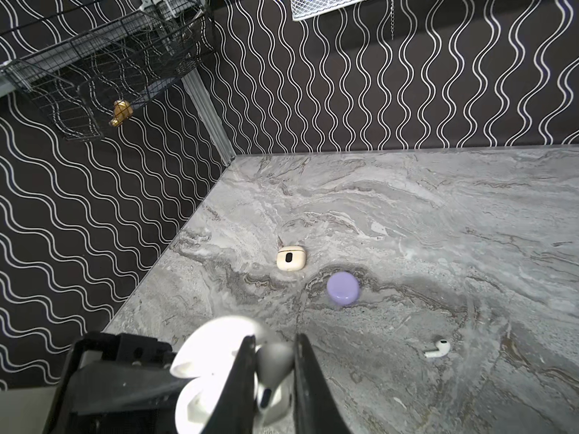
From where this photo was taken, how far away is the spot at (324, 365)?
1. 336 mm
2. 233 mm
1
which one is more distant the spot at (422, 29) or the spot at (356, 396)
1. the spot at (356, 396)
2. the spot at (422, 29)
2
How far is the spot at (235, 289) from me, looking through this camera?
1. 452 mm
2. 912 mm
1
